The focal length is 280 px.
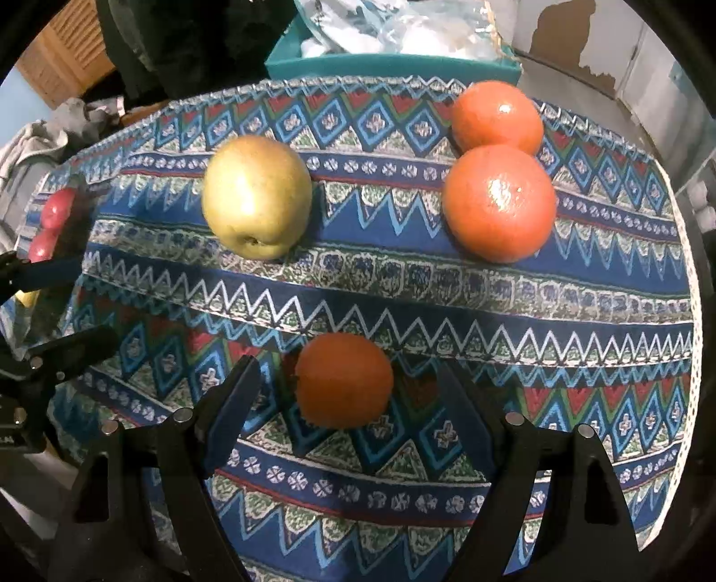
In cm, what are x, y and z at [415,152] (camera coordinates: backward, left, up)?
(-18.1, -5.1, 10.1)

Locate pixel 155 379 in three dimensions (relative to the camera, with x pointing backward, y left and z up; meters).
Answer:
(-0.153, 0.135, -0.063)

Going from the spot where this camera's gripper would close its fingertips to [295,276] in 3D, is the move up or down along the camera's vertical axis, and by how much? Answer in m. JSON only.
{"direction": "up", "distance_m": 0.045}

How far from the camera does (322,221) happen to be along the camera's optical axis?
7.03 inches

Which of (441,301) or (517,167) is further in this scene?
(441,301)

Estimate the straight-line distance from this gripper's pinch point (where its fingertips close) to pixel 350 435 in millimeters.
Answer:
42

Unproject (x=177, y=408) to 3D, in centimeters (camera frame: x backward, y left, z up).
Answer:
(-14.6, 11.1, -7.8)

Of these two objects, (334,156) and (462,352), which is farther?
(334,156)

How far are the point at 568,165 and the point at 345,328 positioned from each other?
225mm

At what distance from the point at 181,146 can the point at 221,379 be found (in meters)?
0.222

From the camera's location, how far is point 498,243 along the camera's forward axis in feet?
0.403

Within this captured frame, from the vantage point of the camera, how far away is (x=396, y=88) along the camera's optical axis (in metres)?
0.181

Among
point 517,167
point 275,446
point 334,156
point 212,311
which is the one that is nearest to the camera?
point 517,167

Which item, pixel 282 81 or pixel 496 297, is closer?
pixel 496 297

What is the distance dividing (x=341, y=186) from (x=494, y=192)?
4.14 inches

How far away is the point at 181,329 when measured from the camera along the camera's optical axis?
165mm

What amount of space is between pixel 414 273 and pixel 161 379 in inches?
7.24

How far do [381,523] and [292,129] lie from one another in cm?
27.8

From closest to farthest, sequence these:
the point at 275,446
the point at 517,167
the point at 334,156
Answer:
the point at 517,167
the point at 275,446
the point at 334,156

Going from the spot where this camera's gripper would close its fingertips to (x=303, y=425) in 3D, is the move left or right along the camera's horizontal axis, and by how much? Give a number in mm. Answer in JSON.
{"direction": "left", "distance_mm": 25}

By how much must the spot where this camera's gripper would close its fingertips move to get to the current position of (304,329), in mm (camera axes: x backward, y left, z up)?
(-30, 25, 14)

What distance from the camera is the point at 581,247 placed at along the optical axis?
14.5cm

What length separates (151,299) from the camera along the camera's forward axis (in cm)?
17.1

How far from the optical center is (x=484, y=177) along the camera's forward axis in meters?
0.117

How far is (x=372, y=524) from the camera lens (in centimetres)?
10.7

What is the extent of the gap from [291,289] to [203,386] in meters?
0.086

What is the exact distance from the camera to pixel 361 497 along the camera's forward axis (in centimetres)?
11.6
